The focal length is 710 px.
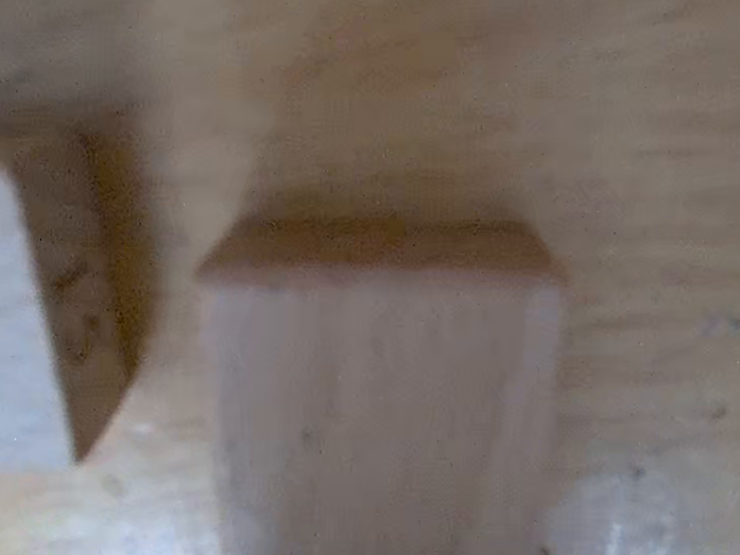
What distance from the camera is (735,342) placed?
2.85 inches

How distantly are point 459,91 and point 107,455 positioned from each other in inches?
1.97

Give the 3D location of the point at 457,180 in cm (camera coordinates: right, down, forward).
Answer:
(0.8, -0.8, 6.8)

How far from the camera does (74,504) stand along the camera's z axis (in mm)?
77

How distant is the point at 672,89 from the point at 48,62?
54mm

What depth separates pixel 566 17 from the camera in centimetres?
6.4

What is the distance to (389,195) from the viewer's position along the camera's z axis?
68 mm

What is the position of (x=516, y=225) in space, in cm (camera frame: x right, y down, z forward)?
(1.4, -0.4, 6.9)

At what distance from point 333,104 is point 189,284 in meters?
0.021

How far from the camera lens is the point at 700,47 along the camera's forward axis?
6.5 cm

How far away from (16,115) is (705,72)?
61mm

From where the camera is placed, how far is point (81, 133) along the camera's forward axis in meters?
0.066

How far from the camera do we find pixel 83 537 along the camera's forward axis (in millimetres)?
78

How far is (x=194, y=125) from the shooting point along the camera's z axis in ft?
0.216

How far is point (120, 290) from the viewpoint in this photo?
70mm

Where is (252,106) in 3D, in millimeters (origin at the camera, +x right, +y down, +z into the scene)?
(-10, -13, 65)
